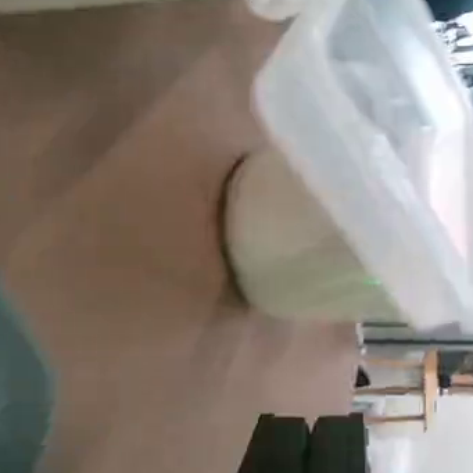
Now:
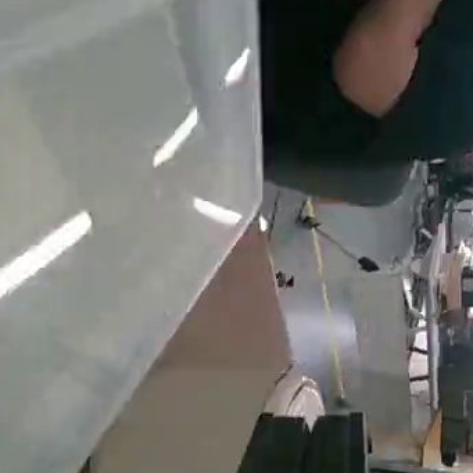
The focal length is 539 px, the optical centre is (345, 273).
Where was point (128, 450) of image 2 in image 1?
[263, 204]
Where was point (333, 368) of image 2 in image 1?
hidden
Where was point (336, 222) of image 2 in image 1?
hidden
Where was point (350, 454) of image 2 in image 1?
on the gripper
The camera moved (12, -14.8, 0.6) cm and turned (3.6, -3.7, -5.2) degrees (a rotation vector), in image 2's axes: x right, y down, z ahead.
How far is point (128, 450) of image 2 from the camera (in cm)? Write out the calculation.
Same point in image 1: (263, 204)
Lens distortion: small
Corrected for the turn = (263, 204) rotated by (-3.6, 3.7, 5.2) degrees = (304, 233)
Shift in y = 233 - 450 = -217 px
Pixels from centre = 233 - 273 = -40 px
Depth = (focal length · move down - pixels from centre · move ahead) / shift = (539 · (-14.8) - (-40) · 0.6) / (-217) = (-7977.2 - (-24)) / (-217) = -7953.2 / (-217) = 36.7 cm
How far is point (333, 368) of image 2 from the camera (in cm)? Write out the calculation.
Same point in image 1: hidden, so can't triangulate
Estimated depth ≈ 360.3 cm
